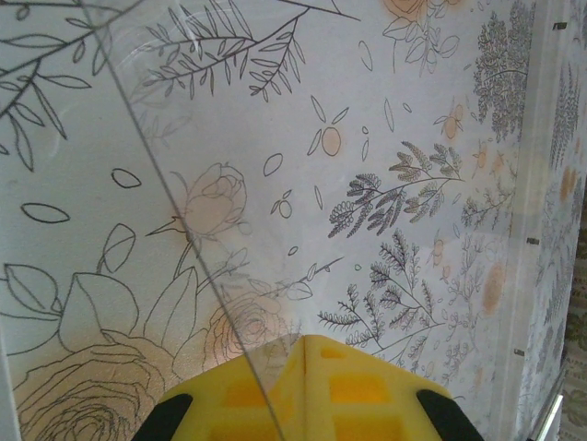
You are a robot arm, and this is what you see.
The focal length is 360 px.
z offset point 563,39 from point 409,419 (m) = 0.241
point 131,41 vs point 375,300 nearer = point 131,41
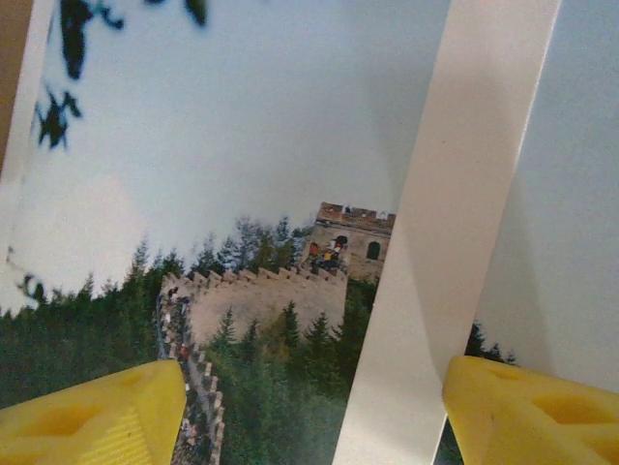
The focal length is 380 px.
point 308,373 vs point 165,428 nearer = point 165,428
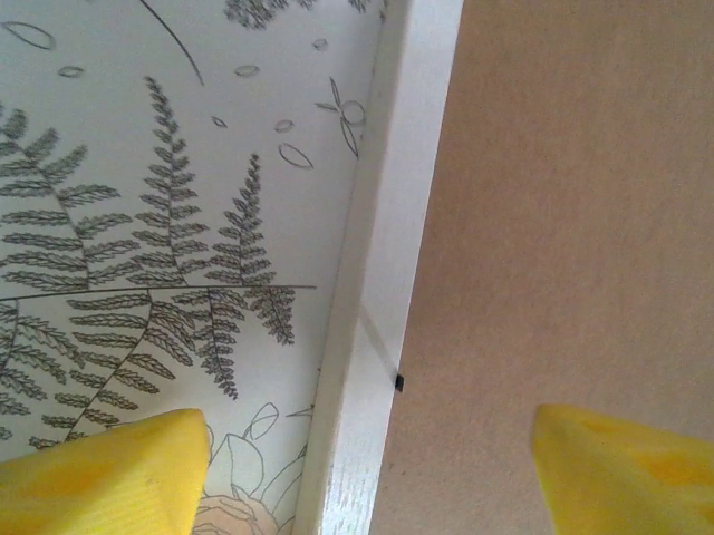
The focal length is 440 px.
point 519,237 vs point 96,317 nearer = point 96,317
